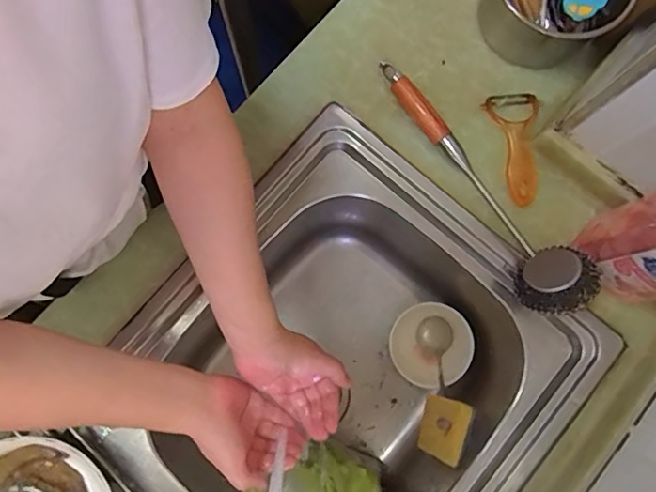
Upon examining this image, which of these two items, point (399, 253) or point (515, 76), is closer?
point (515, 76)

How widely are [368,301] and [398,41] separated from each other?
365 mm

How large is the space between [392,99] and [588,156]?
0.223 meters

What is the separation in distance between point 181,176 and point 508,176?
37.0 centimetres

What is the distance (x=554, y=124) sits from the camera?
573 millimetres

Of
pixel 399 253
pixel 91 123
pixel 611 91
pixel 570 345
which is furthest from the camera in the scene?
pixel 399 253

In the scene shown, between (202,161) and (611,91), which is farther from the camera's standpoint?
(611,91)

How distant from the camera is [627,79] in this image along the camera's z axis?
1.563 feet

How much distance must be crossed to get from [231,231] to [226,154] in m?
0.064

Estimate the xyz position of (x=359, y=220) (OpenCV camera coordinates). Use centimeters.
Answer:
(4.5, -3.7, 75.7)

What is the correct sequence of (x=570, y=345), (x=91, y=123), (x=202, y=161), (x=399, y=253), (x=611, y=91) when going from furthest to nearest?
(x=399, y=253) → (x=570, y=345) → (x=611, y=91) → (x=202, y=161) → (x=91, y=123)

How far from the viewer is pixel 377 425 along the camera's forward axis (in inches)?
30.10

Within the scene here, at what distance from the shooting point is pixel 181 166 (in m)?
0.411

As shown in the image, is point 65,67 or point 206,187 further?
point 206,187

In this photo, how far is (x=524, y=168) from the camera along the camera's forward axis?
1.956 ft

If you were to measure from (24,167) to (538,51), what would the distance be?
1.886 feet

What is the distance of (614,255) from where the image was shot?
1.718 ft

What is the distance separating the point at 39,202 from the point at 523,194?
1.598ft

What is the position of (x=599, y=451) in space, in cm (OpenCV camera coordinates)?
(28.1, 21.3, 54.5)

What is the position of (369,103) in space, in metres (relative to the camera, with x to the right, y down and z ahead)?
(0.049, -0.166, 0.615)

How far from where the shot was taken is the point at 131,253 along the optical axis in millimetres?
580

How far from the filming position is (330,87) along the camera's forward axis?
0.620 m

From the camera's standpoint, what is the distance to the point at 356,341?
78.6cm
